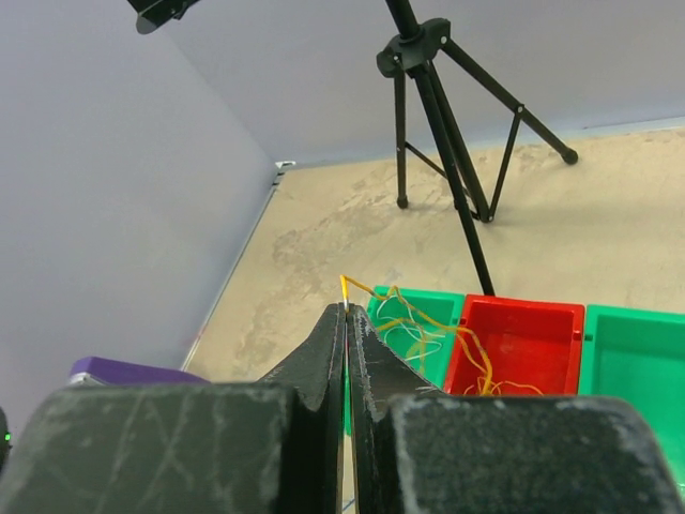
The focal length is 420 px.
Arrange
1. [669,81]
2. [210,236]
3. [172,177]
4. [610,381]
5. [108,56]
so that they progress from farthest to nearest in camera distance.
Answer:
1. [210,236]
2. [172,177]
3. [108,56]
4. [669,81]
5. [610,381]

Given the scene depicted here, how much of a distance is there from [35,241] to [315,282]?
422 mm

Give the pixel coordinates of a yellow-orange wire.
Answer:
(471, 347)

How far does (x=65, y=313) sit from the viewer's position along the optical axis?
0.651 metres

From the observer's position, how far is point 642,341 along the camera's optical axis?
40.5 centimetres

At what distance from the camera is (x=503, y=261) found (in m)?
0.564

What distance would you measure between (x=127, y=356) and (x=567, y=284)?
2.313ft

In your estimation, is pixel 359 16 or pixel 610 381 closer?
pixel 610 381

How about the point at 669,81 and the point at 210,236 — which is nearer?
the point at 669,81

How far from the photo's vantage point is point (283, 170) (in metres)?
0.970

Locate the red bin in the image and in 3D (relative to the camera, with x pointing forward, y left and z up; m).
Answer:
(535,343), at (0.481, -0.212, -0.092)

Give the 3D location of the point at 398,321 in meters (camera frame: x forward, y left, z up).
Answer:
(0.549, -0.062, -0.076)

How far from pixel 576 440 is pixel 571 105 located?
70.0cm

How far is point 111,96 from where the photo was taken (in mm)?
696

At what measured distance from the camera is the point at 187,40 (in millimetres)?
769

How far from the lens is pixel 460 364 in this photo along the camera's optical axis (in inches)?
17.44

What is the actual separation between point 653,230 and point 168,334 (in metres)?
0.785

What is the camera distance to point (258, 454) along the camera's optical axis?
0.031 metres

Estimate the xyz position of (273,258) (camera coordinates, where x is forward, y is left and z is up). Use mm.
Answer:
(796, 146, 9)
